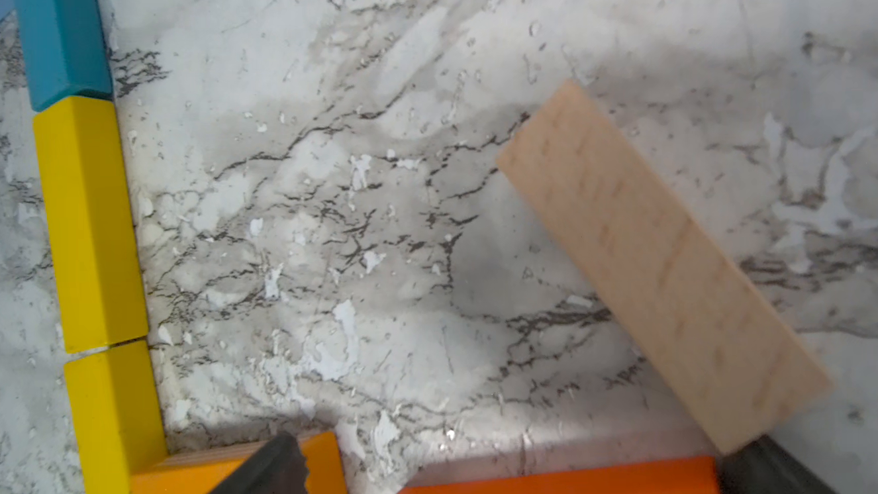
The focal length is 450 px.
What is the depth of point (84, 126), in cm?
17.2
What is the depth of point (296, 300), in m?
0.149
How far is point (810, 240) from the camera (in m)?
0.093
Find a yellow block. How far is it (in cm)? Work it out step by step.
Pixel: (76, 126)
Opposite edges: (72, 97), (107, 345)
Size in pixels = sqrt((107 - 72)^2 + (345 - 97)^2) = 250 px
Actual size ≈ 9.0 cm
Depth = focal length * actual size / size in pixels = 450 * 9.0 / 250 = 16.2 cm
